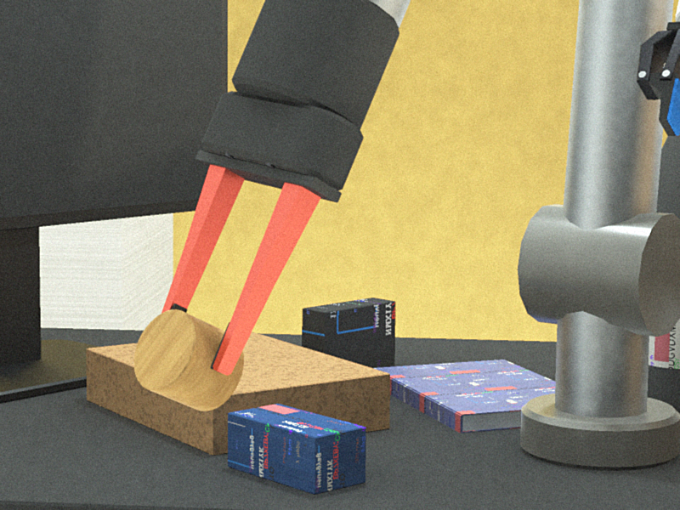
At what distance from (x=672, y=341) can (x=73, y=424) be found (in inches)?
19.88

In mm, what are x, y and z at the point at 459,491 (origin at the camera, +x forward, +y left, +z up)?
(1187, -84, -167)

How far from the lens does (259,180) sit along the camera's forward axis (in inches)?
35.88

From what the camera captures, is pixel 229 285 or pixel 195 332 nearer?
pixel 195 332

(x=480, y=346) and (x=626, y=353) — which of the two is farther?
(x=480, y=346)

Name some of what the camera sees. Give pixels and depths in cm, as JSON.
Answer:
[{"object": "cylinder", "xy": [184, 361], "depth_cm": 86.5}]

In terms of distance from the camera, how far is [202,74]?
1.69 meters

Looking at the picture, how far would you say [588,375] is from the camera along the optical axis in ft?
4.14

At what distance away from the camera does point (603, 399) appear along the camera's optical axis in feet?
4.14

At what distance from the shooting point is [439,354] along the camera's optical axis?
5.527ft

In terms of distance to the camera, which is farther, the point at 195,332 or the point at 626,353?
the point at 626,353

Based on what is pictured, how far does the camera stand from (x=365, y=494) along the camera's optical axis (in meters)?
1.18

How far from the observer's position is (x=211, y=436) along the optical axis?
1.28 m

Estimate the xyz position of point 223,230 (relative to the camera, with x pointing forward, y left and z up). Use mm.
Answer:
(4717, 325, 68)

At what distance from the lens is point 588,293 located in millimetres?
1245

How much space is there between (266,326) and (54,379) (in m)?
3.32

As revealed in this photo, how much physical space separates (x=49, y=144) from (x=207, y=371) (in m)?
0.73

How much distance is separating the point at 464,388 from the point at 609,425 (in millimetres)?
232
